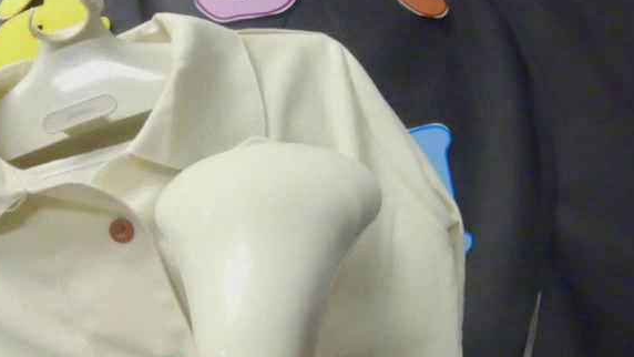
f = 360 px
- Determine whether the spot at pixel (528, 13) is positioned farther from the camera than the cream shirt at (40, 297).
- Yes
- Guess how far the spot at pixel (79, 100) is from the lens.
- 6.5 inches
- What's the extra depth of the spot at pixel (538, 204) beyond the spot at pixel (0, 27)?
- 13.5 inches
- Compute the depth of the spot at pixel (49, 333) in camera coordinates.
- 5.3 inches
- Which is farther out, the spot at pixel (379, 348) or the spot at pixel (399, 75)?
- The spot at pixel (399, 75)
